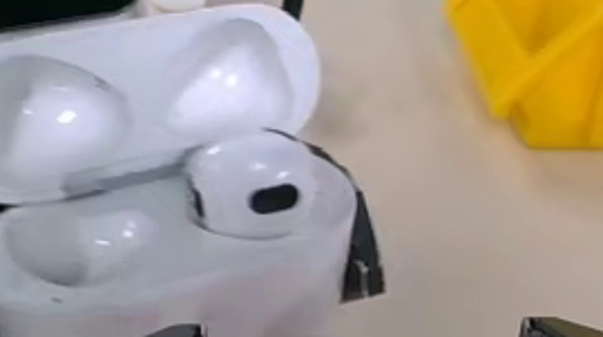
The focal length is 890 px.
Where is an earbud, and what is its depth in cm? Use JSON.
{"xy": [253, 181], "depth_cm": 14.3}
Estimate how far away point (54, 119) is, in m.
0.144
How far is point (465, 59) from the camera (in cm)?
53.6
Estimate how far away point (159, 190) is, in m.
0.148
